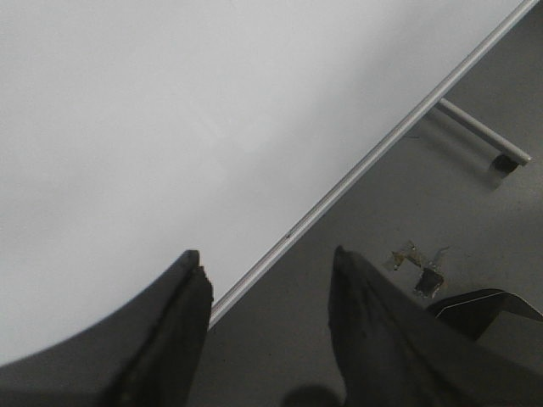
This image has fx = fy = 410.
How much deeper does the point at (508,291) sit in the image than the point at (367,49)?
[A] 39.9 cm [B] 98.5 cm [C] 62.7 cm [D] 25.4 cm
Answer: C
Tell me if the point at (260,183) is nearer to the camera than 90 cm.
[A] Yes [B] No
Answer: A
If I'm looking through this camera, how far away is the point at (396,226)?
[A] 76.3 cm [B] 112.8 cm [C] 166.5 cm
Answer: B
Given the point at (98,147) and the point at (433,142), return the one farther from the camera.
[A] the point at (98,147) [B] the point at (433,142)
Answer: B
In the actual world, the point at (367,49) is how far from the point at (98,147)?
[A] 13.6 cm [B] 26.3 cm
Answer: B
